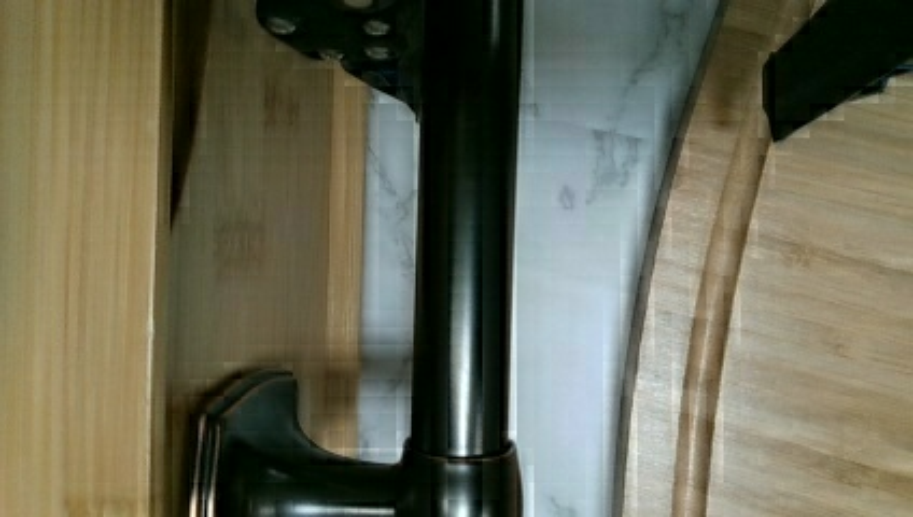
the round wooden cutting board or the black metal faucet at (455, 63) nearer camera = The black metal faucet.
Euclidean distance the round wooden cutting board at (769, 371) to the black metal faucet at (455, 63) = 14 cm.
